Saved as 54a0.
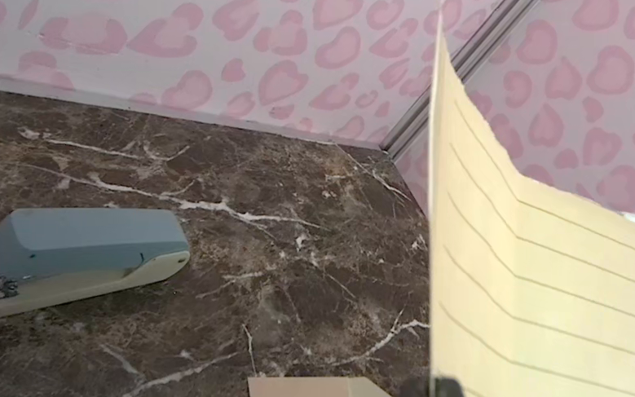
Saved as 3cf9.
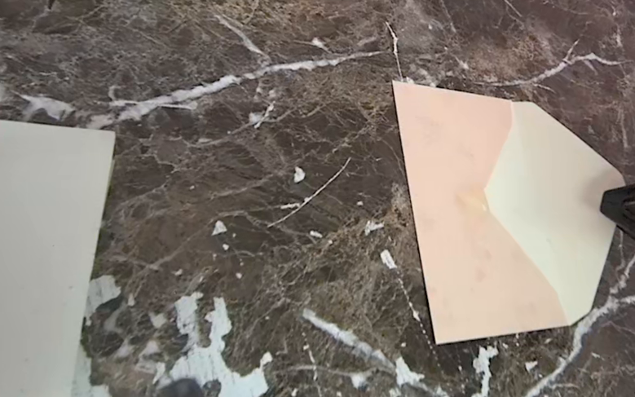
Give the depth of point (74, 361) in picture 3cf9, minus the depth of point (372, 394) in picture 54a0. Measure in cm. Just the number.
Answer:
-33.2
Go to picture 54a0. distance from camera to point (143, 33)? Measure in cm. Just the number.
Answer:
61.5
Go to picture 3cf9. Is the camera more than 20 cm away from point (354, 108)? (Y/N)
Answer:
Y.
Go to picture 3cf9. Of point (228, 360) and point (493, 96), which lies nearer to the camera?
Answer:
point (228, 360)
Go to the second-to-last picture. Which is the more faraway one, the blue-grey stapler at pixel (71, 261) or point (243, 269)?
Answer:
point (243, 269)
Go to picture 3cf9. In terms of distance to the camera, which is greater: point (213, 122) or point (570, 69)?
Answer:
point (570, 69)
